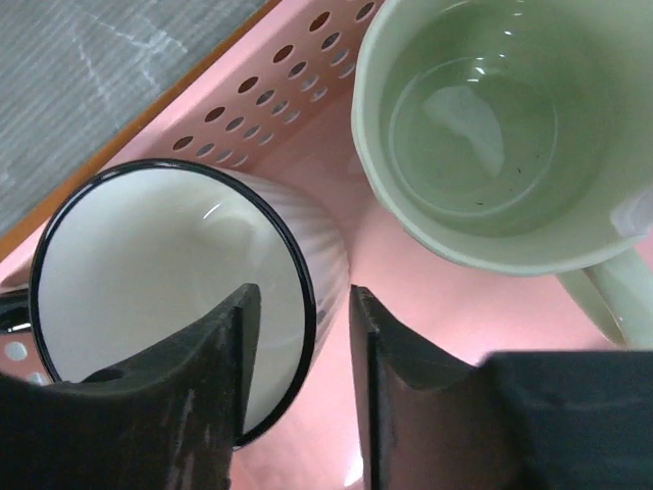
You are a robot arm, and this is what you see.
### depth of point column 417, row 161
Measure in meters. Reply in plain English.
Approximately 0.195 m.

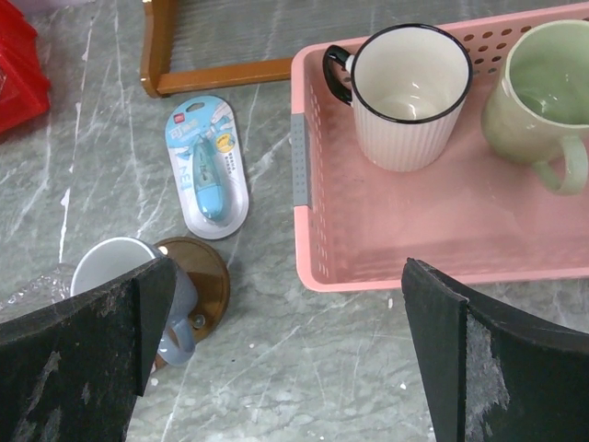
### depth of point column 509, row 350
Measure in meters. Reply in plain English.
Approximately 0.072 m.

